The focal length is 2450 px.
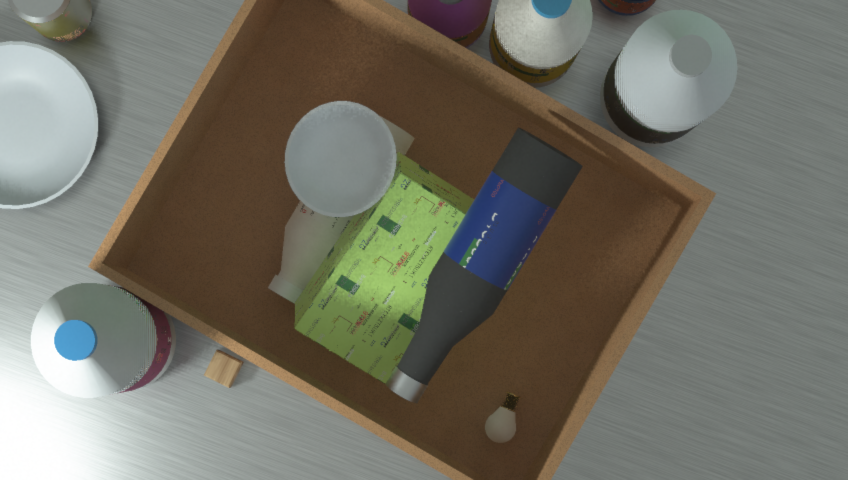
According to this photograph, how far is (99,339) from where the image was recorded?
181.3cm

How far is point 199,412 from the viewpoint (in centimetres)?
210.0

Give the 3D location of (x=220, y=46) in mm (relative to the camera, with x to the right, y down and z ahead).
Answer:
(-161, -153, 1942)

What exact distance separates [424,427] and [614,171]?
274mm

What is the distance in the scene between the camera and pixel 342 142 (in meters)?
2.007

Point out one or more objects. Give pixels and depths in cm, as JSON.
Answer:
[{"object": "bowl", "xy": [340, 159], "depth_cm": 200.7}, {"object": "cube", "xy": [223, 368], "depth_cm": 207.7}]

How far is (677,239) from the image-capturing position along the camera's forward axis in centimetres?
194.1

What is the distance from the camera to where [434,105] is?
2.108 m

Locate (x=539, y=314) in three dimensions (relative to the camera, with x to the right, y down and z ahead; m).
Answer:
(0.099, 0.064, 2.101)

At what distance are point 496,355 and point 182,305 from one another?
10.91 inches

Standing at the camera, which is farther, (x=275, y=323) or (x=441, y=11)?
(x=275, y=323)

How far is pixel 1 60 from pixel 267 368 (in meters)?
0.384

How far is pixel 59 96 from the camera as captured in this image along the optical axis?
210.3 centimetres

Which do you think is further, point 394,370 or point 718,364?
point 718,364

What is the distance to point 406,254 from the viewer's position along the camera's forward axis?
1.985 m

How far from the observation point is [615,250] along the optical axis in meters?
2.104

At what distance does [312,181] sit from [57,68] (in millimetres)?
256
